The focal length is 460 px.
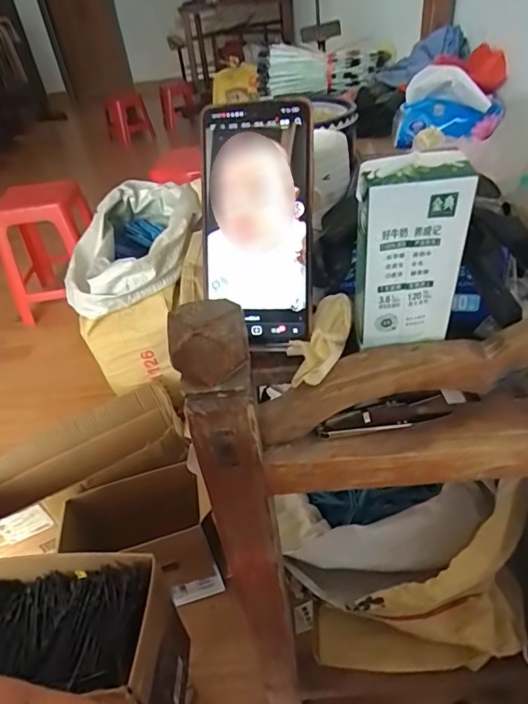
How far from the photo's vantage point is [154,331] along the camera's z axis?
40.12 inches

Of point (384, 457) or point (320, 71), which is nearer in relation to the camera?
point (384, 457)

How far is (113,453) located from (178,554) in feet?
1.35

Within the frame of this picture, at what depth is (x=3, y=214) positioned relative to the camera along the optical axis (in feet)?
5.57

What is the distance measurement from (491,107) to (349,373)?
55.6 cm

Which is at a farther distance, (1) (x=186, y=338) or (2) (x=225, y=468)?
(2) (x=225, y=468)

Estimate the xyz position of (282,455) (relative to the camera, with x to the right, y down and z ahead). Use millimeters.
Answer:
(13, 73, 328)

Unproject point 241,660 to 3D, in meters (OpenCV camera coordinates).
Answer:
(-0.041, 0.559, 0.842)

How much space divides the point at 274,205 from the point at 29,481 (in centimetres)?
99.9

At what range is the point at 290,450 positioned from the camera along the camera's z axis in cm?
33.2

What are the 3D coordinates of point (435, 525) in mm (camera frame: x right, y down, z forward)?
(186, 188, 502)

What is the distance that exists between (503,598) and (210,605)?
57.4cm

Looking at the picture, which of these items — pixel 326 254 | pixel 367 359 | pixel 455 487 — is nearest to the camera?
pixel 367 359

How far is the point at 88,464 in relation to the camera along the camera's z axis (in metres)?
1.12

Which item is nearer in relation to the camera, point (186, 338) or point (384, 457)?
point (186, 338)

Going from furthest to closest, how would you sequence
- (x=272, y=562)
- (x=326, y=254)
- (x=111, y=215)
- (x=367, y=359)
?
1. (x=111, y=215)
2. (x=272, y=562)
3. (x=326, y=254)
4. (x=367, y=359)

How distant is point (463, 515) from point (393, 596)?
11.8 cm

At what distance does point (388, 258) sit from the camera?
26.4cm

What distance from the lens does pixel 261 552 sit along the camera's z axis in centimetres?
40.2

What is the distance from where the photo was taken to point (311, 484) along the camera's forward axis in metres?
0.34

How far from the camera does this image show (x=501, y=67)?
2.183ft

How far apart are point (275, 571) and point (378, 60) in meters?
1.32

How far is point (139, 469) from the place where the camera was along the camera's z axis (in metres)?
0.94
